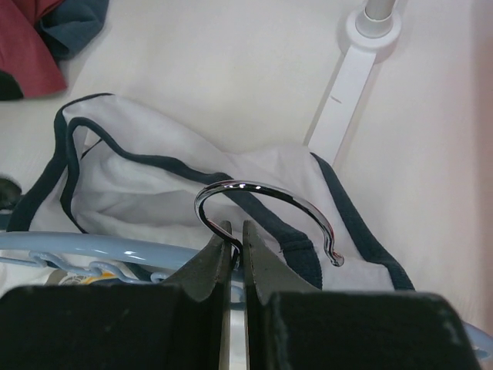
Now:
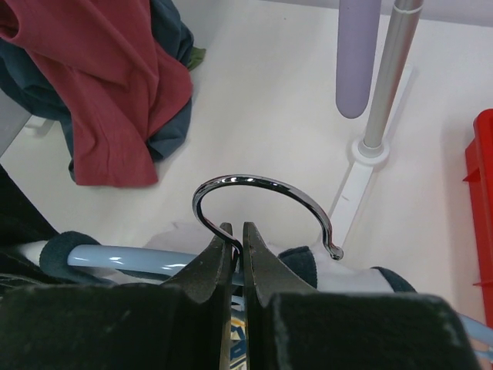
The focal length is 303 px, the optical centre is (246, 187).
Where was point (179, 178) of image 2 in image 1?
[97, 82]
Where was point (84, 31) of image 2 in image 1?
out of view
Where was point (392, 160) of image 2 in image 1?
[402, 45]
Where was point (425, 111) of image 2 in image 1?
out of view
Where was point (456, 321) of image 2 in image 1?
on the gripper
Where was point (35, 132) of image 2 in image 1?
out of view
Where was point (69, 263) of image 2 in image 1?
moved
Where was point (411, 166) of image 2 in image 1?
[428, 53]
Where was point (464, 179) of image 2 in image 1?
out of view
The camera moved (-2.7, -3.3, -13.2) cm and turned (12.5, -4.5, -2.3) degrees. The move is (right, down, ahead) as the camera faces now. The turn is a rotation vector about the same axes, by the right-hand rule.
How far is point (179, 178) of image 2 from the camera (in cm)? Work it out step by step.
In image 1: (97, 82)
Lens distortion: small
With the camera's turn undone = (97, 82) rotated by (-12.5, 4.5, 2.3) degrees = (135, 149)
Disparity in x = 135 - 179 = -44 px
Pixels from centre = 135 - 246 = -111 px
Depth = (focal length · move right - pixels from centre · move ahead) / disparity = (303 · (-2.7) - (-111) · (-13.2)) / (-44) = (-818.1 - 1465.2) / (-44) = -2283.3 / (-44) = 51.9 cm
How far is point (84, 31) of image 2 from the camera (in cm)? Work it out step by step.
In image 1: out of view, so can't triangulate
Depth ≈ 36.9 cm
